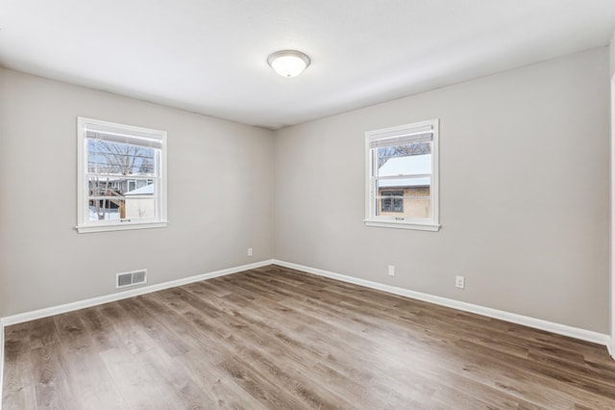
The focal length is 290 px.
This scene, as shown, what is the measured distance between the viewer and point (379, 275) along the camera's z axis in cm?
405

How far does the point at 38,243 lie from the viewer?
310 cm

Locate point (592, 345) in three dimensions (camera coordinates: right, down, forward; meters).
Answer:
(2.45, 1.20, 2.51)

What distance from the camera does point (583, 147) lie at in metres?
2.61

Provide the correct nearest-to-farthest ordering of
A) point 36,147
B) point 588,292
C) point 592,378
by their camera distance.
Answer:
point 592,378
point 588,292
point 36,147

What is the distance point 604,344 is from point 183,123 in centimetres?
532

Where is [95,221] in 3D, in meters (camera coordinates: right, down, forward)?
(-2.56, 0.20, 3.52)

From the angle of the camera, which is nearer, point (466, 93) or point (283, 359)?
point (283, 359)

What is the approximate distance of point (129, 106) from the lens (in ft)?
12.3

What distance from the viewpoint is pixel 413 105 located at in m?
3.69

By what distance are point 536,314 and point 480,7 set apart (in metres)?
2.77

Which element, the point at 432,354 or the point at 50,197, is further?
the point at 50,197

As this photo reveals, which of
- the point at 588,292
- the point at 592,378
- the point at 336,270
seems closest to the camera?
the point at 592,378

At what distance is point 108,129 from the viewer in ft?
11.8

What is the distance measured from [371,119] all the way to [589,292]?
2965 millimetres

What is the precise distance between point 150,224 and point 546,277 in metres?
4.60

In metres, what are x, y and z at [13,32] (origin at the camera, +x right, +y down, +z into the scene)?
(-2.31, -1.36, 2.30)

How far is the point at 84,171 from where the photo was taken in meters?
3.39

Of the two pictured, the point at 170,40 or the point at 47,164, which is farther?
the point at 47,164

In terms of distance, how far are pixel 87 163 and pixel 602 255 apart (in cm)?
532

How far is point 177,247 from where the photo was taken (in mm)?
4262

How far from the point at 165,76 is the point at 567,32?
368 cm

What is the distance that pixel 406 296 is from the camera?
3729 mm
